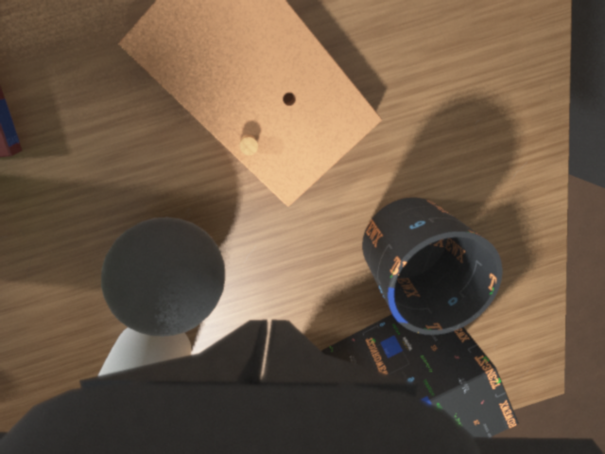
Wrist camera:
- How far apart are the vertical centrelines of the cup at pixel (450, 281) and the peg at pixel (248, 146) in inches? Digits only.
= 5.1
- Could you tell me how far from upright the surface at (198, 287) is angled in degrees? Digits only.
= 51
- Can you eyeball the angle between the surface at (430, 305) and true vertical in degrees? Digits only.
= 2
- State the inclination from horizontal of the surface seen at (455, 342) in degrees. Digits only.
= 90
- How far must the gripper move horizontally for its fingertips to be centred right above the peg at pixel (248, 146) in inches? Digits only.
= 0.9
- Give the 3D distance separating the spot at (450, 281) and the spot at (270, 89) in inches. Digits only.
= 6.6
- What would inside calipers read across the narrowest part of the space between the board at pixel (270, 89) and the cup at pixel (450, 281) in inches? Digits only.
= 2.0
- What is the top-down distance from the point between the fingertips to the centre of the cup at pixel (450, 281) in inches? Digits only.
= 4.6
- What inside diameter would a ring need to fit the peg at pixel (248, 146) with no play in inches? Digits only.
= 0.4
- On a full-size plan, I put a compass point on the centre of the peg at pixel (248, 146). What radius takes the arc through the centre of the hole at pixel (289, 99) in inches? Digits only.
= 1.3
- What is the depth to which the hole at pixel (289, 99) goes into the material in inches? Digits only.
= 0.5
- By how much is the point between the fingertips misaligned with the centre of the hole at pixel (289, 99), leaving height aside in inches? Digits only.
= 2.0
